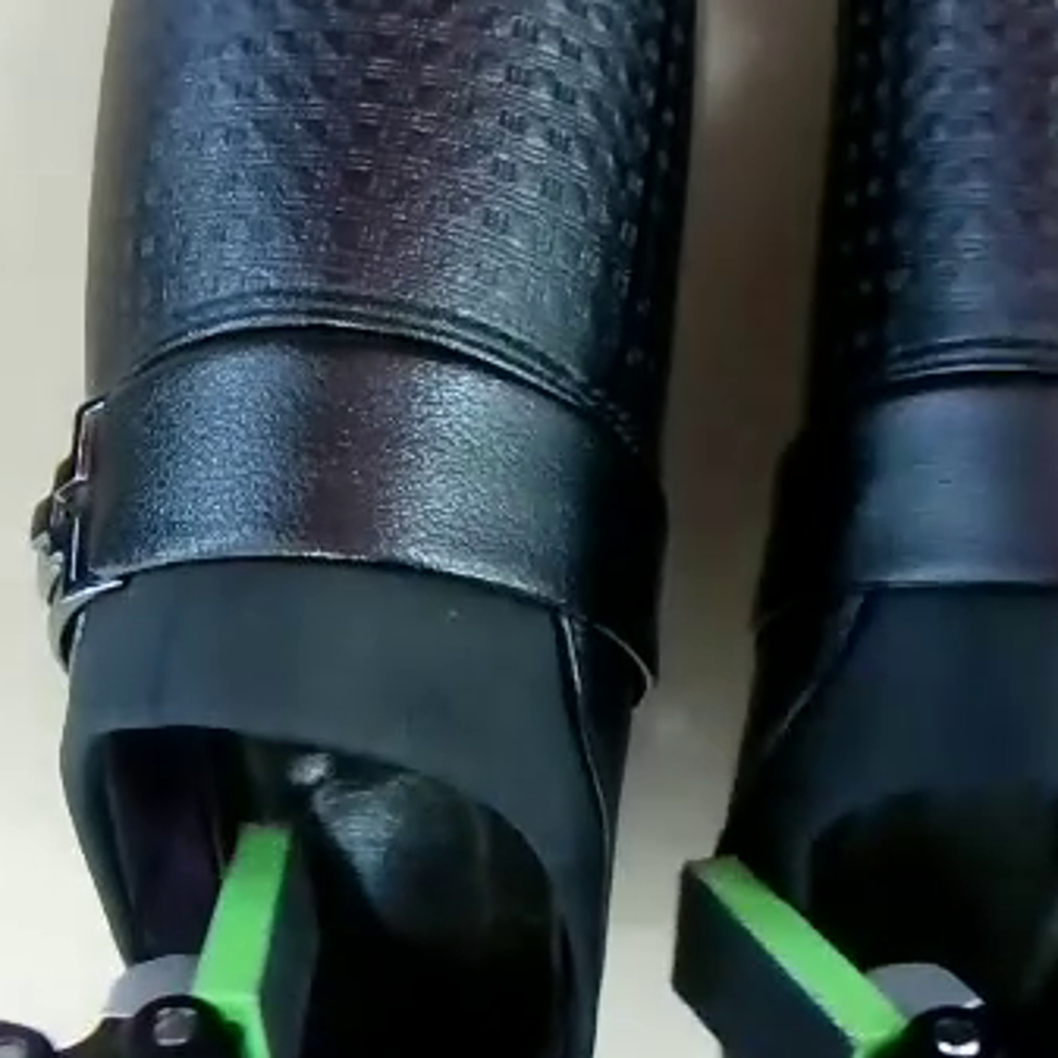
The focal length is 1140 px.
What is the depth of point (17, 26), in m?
0.171
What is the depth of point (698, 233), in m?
0.178
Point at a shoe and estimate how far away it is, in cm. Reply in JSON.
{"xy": [350, 525], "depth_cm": 10.9}
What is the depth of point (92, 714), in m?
0.114
